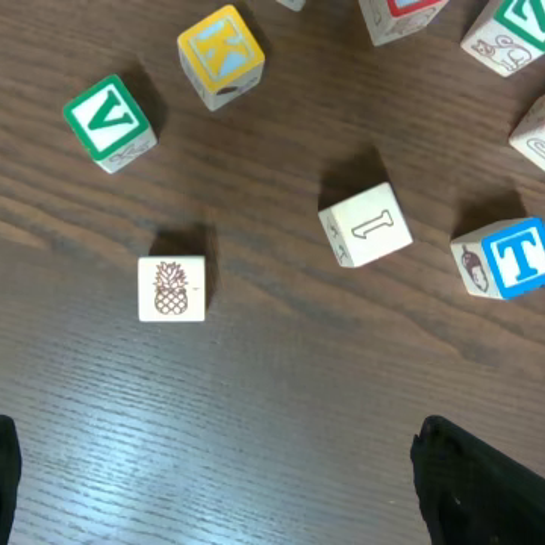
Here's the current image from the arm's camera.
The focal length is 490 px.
Tell me which is closer to the gripper: the yellow-topped cube at (220, 53) or the pineapple block at (170, 274). Answer: pineapple block
Find the gripper displacement, left-right and up-down in the camera view, that aligns it with the green-lettered cube at (109, 123). Answer in centimetres. Answer: 4.6 to the left, 3.5 up
The white blue-L cube at (506, 259): left or right of the hand? Answer: right
fingertips to the green-lettered cube at (109, 123), forward component along the tool axis only, in centimetres? Leave out the unit. Answer: 15.8
How far away does the white blue-L cube at (506, 259) sit from the point where this was shot, in centimetres? Leave out the unit. Answer: 22.4
